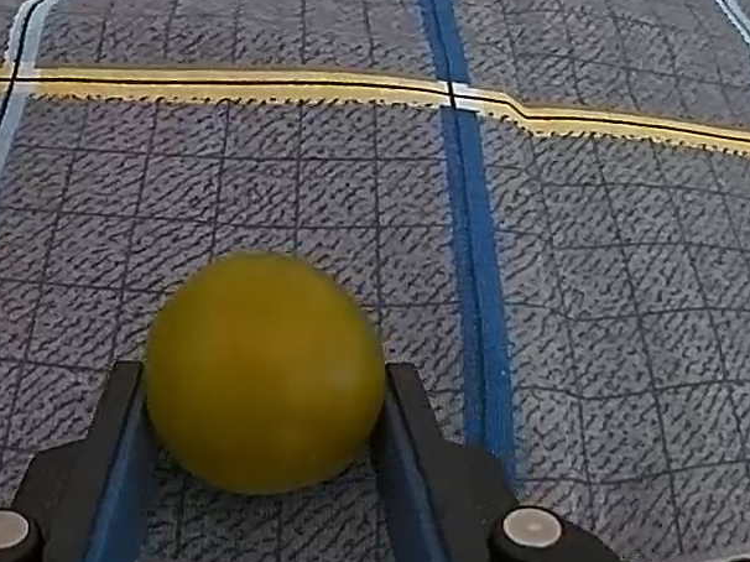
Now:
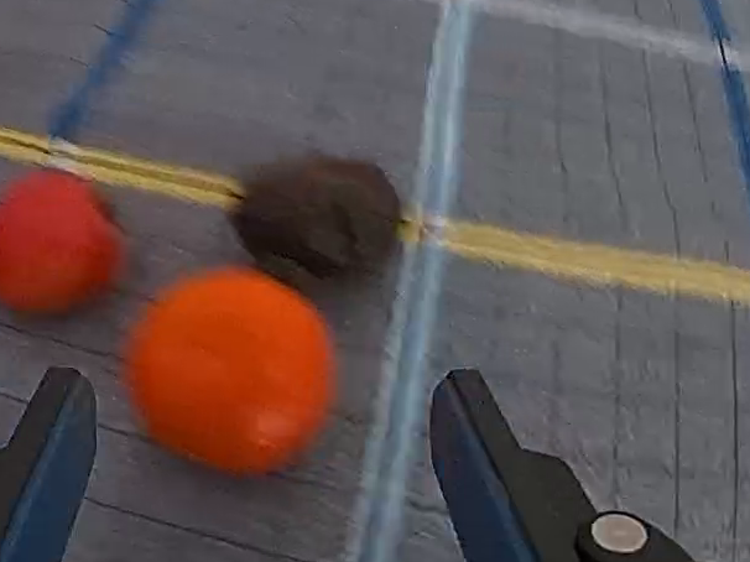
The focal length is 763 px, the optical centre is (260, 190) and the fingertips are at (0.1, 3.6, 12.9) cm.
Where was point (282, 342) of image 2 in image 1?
out of view
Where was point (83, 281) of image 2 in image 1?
out of view
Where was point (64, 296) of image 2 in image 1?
out of view
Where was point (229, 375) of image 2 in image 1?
out of view
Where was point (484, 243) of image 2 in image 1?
[69, 81]
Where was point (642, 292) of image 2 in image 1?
[256, 110]
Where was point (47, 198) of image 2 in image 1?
out of view
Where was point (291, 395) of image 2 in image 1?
out of view
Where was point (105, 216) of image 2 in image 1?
out of view
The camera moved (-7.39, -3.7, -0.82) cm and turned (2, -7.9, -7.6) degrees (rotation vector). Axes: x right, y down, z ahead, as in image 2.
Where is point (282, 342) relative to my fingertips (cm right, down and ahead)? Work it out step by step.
In image 1: out of view, so can't triangulate
Depth: about 14.0 cm
Right of the camera = (x - centre x) * depth / focal length = (282 - 260) * 14.0 / 763 = 0.4 cm
Down from the camera = (y - centre y) * depth / focal length = (342 - 190) * 14.0 / 763 = 2.8 cm
Offset = (right, down, depth) - fingertips = (0.4, 2.8, 14.0) - (0.1, 3.6, 12.9) = (0.3, -0.8, 1.1) cm
If I closed now, would that point be between the fingertips? maybe
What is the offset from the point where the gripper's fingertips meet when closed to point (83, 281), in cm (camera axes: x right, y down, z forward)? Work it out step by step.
In image 1: out of view, so can't triangulate
Depth: about 16.5 cm
Right of the camera = (x - centre x) * depth / focal length = (83 - 260) * 16.5 / 763 = -3.8 cm
Down from the camera = (y - centre y) * depth / focal length = (281 - 190) * 16.5 / 763 = 2.0 cm
Offset = (right, down, depth) - fingertips = (-3.8, 2.0, 16.5) - (0.1, 3.6, 12.9) = (-3.9, -1.6, 3.6) cm
If I closed now, would that point be between the fingertips? no
